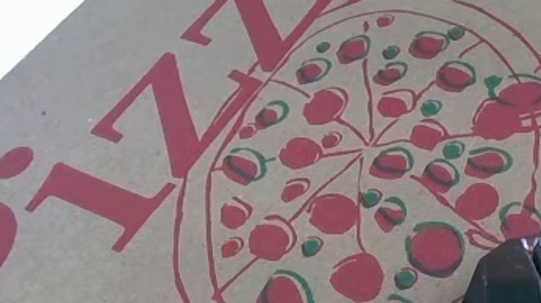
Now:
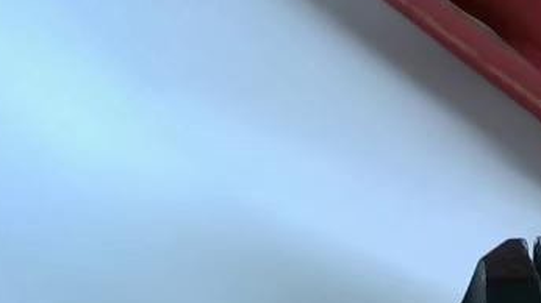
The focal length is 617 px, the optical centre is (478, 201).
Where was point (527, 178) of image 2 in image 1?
out of view
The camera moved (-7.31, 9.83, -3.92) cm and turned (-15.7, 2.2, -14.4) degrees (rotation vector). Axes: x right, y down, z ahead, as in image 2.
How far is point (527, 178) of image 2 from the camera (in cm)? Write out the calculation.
Same point in image 1: out of view, so can't triangulate
Depth ~ 18.6 cm
